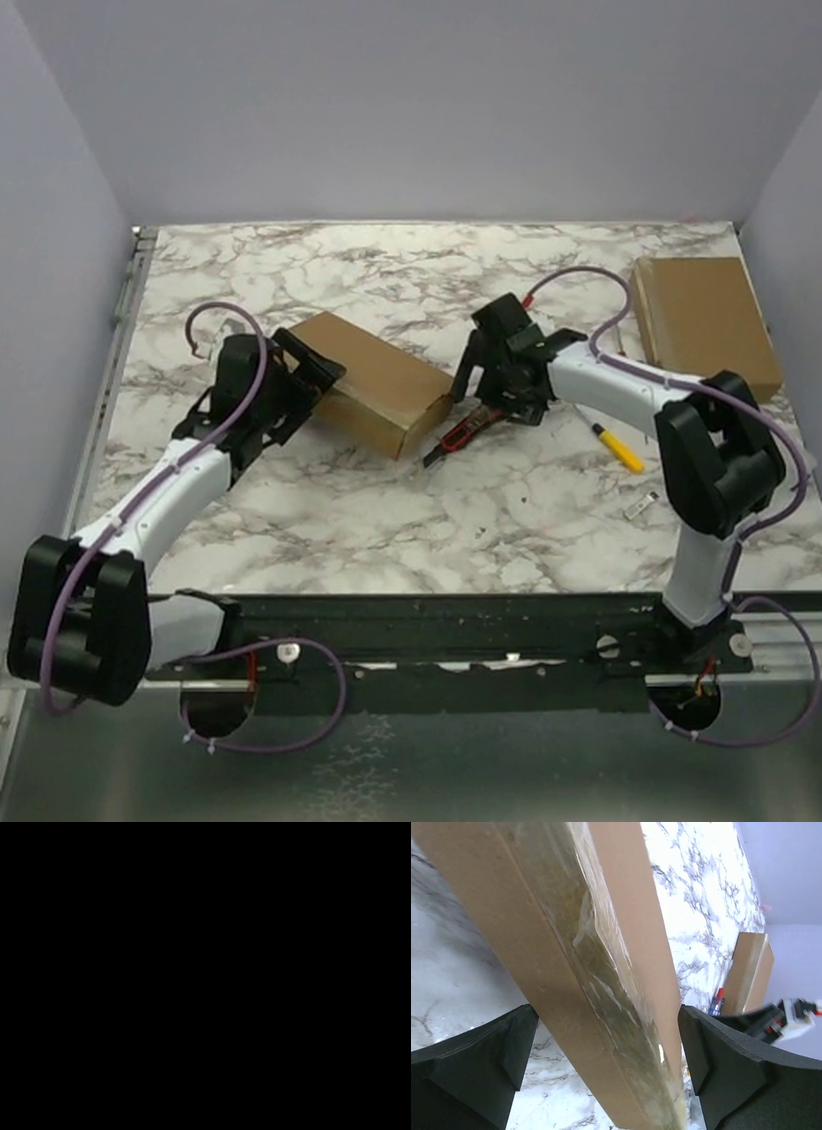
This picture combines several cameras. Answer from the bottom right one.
Input: what's the side-to-side gap from the fingers to the box located at (598, 950)
[inches]
Output: 0.1 inches left to line up with the box located at (598, 950).
